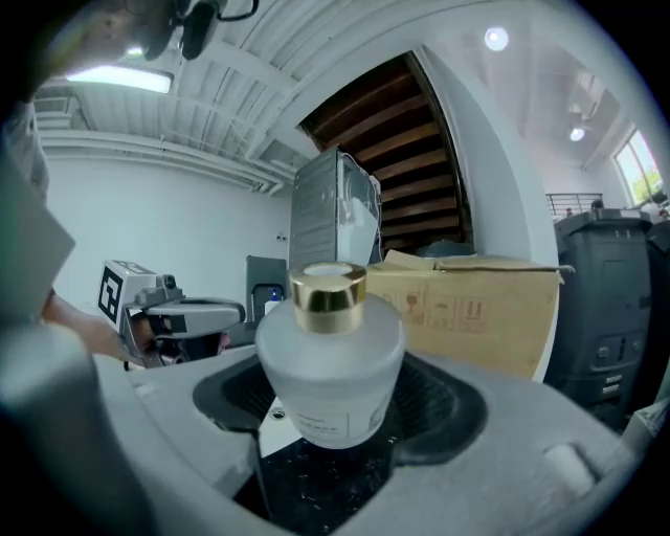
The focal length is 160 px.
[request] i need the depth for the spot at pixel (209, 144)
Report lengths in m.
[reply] 1.52 metres
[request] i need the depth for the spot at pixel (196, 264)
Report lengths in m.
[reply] 1.63 metres
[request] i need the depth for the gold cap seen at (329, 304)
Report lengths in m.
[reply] 0.06 metres
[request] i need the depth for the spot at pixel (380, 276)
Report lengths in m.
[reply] 0.36 metres
